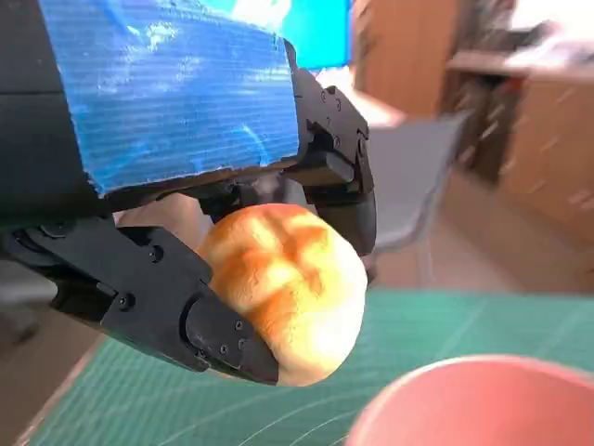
Q1. From the camera's viewpoint, is point 587,139 closer in than point 60,328?
A1. No

Q2. What's farther from the viewpoint: point 112,163 or point 490,248?
A2. Point 490,248

Q3. Which of point 57,57 or point 510,236 is the shorter distance from the camera?
A3. Point 57,57

Q4. what is distance between point 587,139 and point 57,57
(Unit: m)
A4. 2.03 m

Q5. Where along the depth axis is point 476,304, counting from the camera? (Unit: m)
A5. 0.42 m

